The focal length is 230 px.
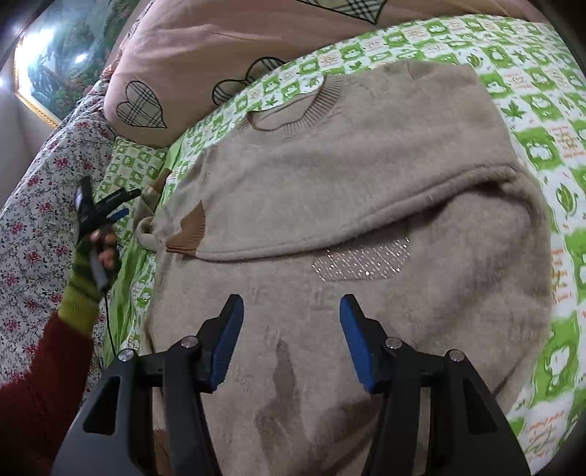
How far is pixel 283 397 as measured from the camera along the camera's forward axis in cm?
14.1

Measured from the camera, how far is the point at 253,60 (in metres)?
0.345

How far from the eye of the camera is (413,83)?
0.166 metres

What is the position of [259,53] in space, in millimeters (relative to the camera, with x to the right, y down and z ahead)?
(-63, -375, 329)

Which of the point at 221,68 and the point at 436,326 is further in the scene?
the point at 221,68

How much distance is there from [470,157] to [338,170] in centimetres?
11.9

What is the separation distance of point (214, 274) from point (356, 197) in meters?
0.172

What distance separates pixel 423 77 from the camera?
159 millimetres

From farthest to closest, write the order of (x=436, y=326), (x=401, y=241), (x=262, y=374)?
(x=262, y=374) > (x=401, y=241) > (x=436, y=326)

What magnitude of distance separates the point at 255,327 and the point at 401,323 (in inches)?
4.86

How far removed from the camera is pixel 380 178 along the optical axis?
17.0 cm

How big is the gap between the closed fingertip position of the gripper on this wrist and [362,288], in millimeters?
51

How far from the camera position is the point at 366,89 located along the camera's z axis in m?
0.207

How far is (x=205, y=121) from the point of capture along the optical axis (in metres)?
0.477

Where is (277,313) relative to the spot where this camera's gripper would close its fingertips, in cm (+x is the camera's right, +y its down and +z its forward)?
(-1.2, 2.2, 5.0)

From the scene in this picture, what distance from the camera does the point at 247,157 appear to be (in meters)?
0.297

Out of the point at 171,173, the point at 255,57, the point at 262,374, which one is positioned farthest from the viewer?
the point at 171,173

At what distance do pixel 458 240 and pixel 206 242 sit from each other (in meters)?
0.266

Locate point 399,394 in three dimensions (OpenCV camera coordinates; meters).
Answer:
(0.033, 0.046, 0.051)

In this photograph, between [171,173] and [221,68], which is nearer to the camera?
[221,68]

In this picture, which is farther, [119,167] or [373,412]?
[119,167]

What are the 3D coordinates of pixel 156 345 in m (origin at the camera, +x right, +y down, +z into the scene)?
(-0.195, 0.150, 0.262)

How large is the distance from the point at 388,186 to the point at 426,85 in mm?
130

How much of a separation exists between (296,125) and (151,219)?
42.1cm

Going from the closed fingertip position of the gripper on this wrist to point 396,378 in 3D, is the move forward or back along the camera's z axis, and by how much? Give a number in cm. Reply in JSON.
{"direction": "back", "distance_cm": 7.2}

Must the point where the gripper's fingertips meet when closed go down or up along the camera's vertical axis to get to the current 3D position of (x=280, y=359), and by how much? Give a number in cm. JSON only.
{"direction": "down", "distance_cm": 5.5}

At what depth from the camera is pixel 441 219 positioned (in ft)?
0.372
